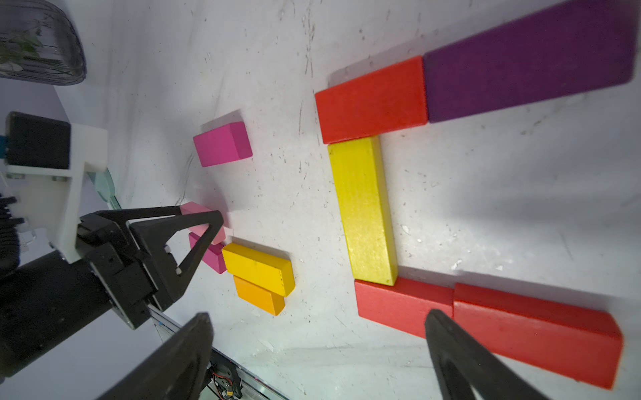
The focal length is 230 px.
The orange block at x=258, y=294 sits sixteen centimetres from the gripper's fingertips.
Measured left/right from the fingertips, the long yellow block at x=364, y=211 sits three centimetres right.
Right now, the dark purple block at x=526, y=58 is thirteen centimetres from the gripper tips.
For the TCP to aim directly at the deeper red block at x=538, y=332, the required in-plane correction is eleven centimetres right and two centimetres down.
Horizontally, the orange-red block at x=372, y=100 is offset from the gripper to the right.
